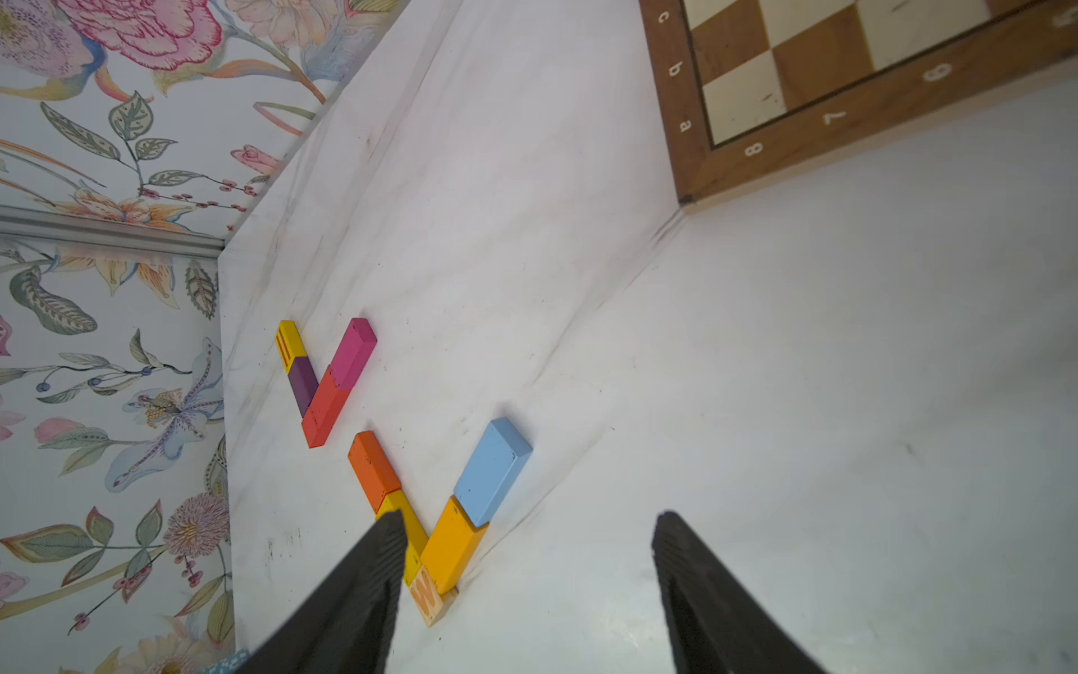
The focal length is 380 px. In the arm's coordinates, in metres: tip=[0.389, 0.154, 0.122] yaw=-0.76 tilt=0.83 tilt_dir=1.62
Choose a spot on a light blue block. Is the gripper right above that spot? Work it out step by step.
Light blue block: pixel (493, 469)
Going straight down, the gripper lands at: (670, 449)
Error right in the image ≈ -0.104 m
Error up in the image ≈ -0.024 m
Image right, in the arm's axes = (cos(yaw), sin(yaw)) = (cos(-0.76), sin(-0.76)) = (0.725, -0.689)
Image up, in the arm's axes = (-sin(yaw), cos(yaw)) = (0.689, 0.725)
Move = error right × image right + error up × image up = -0.104 × (0.725, -0.689) + (-0.024) × (0.689, 0.725) = (-0.092, 0.054) m
Goal = tip + move = (0.389, 0.154) + (-0.092, 0.054) = (0.297, 0.208) m
Length of the move = √((-0.092)² + 0.054²) = 0.107 m
Lined up (within 0.02 m)? 0.107 ≥ 0.02, so no
